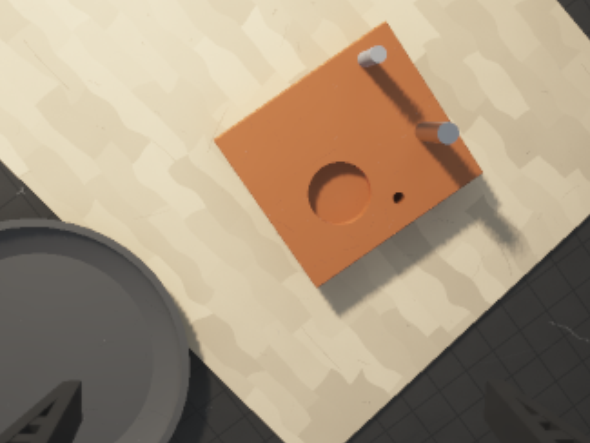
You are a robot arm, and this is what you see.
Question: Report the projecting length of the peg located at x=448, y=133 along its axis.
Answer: 3.0 centimetres

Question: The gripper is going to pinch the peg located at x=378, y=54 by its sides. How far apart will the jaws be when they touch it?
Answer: 0.7 centimetres

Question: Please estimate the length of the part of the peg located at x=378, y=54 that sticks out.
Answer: 2.4 centimetres

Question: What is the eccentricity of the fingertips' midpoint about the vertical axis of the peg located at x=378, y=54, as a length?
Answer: 9.8 centimetres

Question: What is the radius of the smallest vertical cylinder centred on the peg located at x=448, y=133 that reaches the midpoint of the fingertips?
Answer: 9.5 centimetres

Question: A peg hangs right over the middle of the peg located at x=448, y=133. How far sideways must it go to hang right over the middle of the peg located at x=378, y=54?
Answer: 4.3 centimetres

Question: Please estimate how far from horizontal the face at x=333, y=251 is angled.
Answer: 0°

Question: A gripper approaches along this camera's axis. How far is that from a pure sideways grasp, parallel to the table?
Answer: 78°

